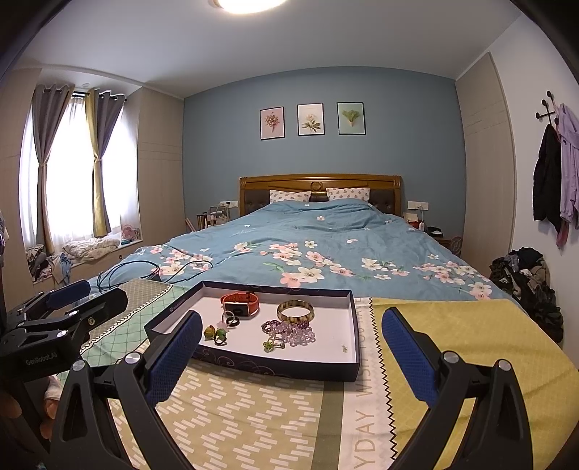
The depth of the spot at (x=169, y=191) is two hundred fifty-one centimetres.
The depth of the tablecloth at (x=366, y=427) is fifteen centimetres.
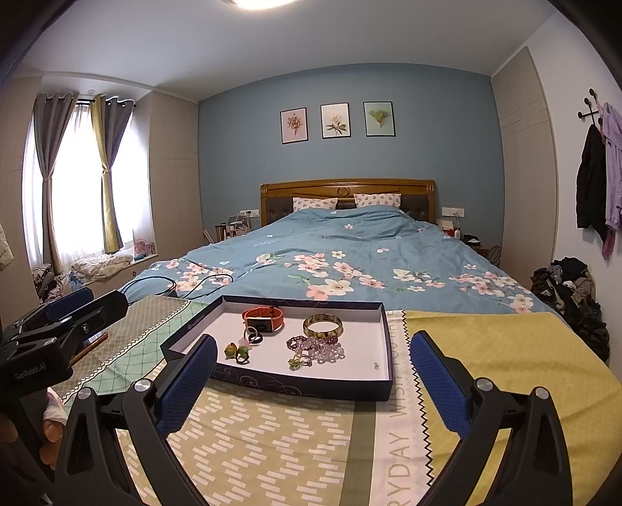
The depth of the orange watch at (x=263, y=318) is thirty-six centimetres.
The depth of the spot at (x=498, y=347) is twenty-six centimetres.
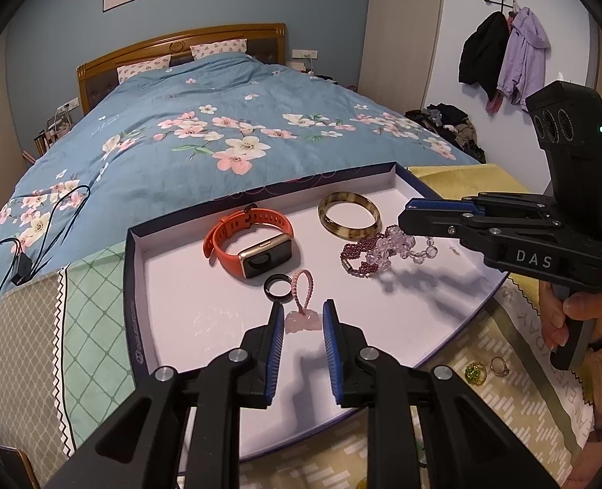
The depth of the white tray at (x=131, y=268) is fifteen centimetres.
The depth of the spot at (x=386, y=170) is twenty-seven centimetres.
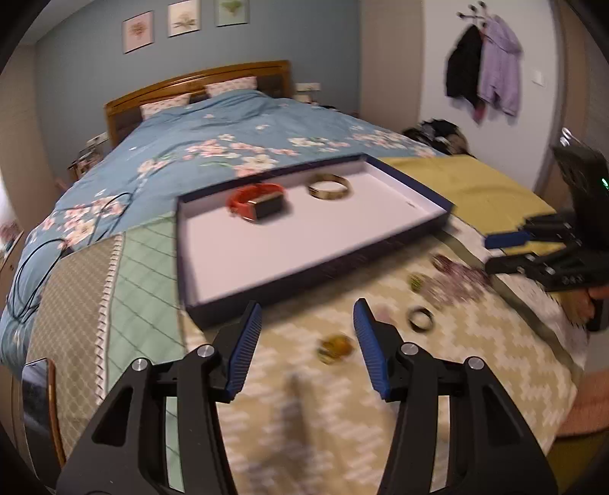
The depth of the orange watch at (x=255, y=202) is twenty-five centimetres.
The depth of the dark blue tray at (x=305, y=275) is seventeen centimetres.
